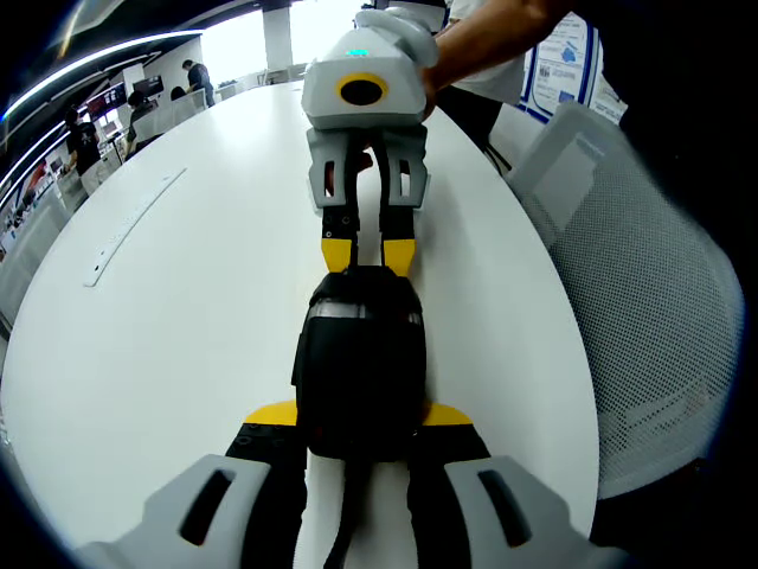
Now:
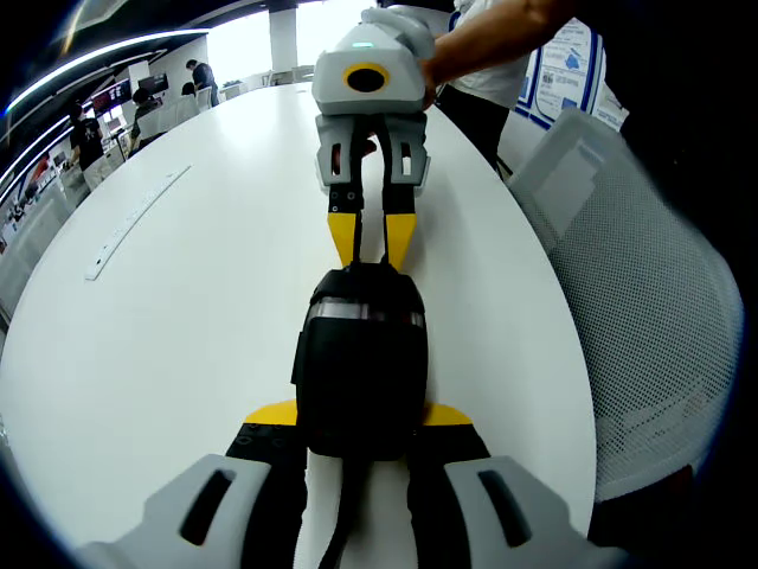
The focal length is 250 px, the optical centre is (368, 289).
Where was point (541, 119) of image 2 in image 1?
[539, 112]
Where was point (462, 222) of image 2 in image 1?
[461, 219]
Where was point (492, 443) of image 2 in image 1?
[491, 443]
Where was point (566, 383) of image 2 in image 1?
[567, 381]
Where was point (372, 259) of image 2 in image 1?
[370, 261]
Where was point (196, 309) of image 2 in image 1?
[195, 314]
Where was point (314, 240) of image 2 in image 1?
[312, 240]
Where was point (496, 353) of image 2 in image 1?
[497, 352]
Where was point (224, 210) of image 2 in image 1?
[221, 212]
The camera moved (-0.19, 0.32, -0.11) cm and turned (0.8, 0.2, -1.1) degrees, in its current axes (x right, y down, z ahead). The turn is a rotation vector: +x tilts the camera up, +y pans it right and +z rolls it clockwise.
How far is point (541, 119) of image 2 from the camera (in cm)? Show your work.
Same point in image 1: (539, 112)
Lens distortion: too large to triangulate
Depth by eye ≈ 139.3 cm
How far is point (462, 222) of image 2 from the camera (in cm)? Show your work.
Same point in image 1: (461, 219)
Lens distortion: too large to triangulate
Depth by eye ≈ 25.5 cm
